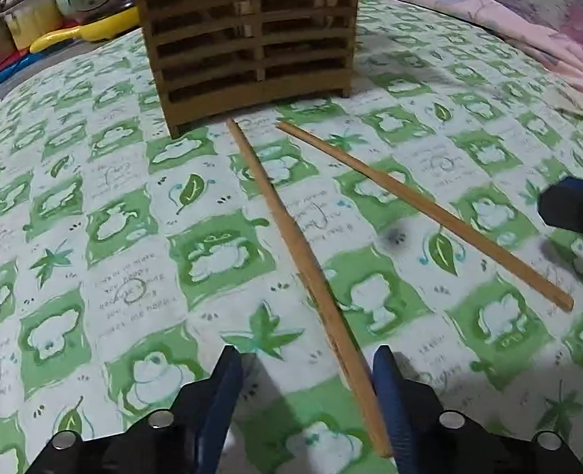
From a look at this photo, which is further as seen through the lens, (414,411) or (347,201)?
(347,201)

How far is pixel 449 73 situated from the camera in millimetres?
282

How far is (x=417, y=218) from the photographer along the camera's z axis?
0.544ft

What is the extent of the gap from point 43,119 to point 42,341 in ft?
0.859

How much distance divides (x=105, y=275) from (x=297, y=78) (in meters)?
0.177

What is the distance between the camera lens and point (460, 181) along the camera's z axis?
18.3cm

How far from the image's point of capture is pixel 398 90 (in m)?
0.251

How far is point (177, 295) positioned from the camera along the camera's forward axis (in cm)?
14.1

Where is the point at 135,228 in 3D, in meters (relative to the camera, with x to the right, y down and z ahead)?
(-0.082, -0.006, 0.165)

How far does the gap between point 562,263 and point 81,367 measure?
0.246 meters

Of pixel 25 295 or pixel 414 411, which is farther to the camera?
pixel 25 295

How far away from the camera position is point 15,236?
16.8 cm

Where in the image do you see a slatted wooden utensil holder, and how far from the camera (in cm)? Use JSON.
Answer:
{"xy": [252, 36], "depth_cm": 19.0}

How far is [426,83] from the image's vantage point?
263 millimetres

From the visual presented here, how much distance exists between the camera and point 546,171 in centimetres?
19.2

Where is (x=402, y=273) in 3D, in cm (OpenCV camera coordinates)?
(4.9, 1.6, 14.5)

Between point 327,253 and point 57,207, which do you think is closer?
point 327,253

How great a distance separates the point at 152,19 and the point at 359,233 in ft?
0.554
